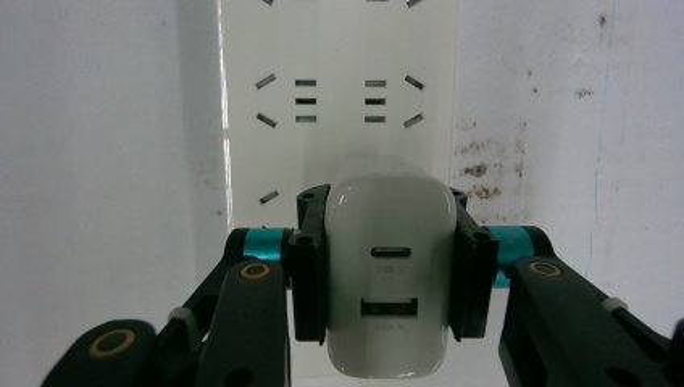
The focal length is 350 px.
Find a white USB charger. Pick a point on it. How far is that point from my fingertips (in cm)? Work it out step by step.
Where the fingertips would meet: at (369, 220), depth ≈ 11.2 cm
White USB charger: at (391, 282), depth ≈ 8.3 cm
Ahead = object depth - fingertip depth = 8.3 - 11.2 = -2.9 cm
Right of the fingertips ≈ 0.3 cm
Down from the fingertips ≈ 1.3 cm
Straight-line distance = √(ahead² + right² + down²) = √((-2.9)² + 0.3² + 1.3²) = 3.2 cm
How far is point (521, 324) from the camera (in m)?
0.069
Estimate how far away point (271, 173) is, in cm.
13.0
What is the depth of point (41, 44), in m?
0.145
